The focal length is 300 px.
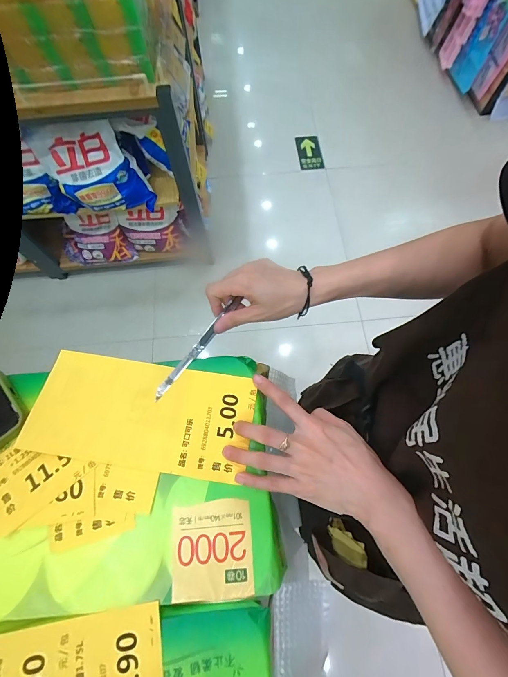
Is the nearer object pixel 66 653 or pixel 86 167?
pixel 66 653

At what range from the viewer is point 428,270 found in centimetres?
31.7

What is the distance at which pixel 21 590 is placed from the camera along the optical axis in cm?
25.9

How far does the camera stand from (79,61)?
799 mm

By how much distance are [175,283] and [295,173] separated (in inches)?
40.61

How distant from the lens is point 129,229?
4.475 ft

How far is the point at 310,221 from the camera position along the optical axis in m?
1.99

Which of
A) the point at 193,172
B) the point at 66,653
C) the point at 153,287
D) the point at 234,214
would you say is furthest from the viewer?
the point at 234,214

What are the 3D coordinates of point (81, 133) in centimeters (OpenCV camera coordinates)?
(-57.3, -68.1, 99.9)

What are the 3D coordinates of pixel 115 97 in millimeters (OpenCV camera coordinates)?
(-391, -681, 849)

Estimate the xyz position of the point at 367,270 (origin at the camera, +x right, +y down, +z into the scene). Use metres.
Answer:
(0.121, -0.073, 0.320)

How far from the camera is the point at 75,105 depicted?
83.0 centimetres

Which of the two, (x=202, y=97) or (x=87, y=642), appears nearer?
(x=87, y=642)

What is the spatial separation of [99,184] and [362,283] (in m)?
1.11

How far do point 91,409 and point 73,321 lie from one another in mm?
1451

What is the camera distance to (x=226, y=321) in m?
0.34

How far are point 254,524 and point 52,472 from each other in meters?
0.20

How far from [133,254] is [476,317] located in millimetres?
1523

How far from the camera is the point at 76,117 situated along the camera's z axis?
882 mm

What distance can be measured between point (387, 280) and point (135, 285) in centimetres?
150.4

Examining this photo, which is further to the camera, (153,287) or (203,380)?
(153,287)

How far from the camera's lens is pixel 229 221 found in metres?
1.81

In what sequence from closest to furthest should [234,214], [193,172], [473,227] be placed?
1. [473,227]
2. [193,172]
3. [234,214]
